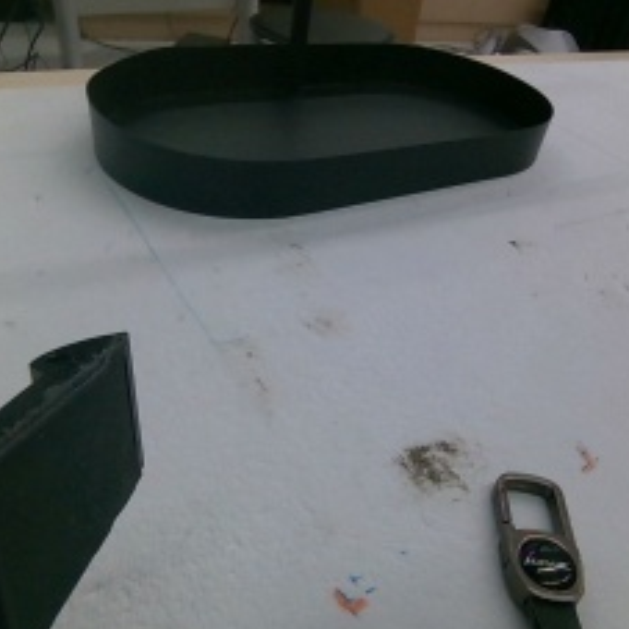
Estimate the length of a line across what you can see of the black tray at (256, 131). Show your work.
Real size ≈ 25.3 cm
Opposite edges: (95, 131), (544, 131)
Size in pixels = 544 − 95 = 449 px
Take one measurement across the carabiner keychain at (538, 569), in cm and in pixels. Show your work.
Real size ≈ 2.1 cm
Opposite edges: (506, 575), (580, 562)
Size in pixels = √((580 − 506)² + (575 − 562)²) = 75 px
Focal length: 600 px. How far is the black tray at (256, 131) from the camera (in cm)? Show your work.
Depth = focal length × real size / size in pixels = 600 × 25.3 / 449 = 33.8 cm
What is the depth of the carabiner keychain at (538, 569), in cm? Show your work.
Depth = focal length × real size / size in pixels = 600 × 2.1 / 75 = 16.8 cm
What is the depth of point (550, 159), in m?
0.41
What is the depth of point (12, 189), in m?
0.28
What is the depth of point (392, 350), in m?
0.23
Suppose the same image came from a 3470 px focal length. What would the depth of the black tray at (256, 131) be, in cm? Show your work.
Depth = focal length × real size / size in pixels = 3470 × 25.3 / 449 = 195.5 cm
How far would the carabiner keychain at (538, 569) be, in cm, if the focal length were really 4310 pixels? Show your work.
Depth = focal length × real size / size in pixels = 4310 × 2.1 / 75 = 120.7 cm
